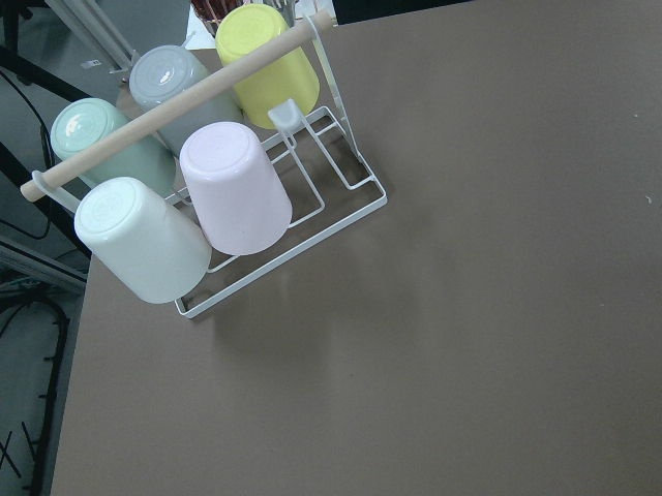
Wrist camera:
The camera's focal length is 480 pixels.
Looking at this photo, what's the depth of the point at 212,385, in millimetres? 437 mm
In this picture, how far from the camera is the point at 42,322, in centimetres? 136.2 cm
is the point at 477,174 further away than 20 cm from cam Yep
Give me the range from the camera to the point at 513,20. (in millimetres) 510 mm
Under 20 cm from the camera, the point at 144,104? Nope
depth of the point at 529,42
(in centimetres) 49.5 cm
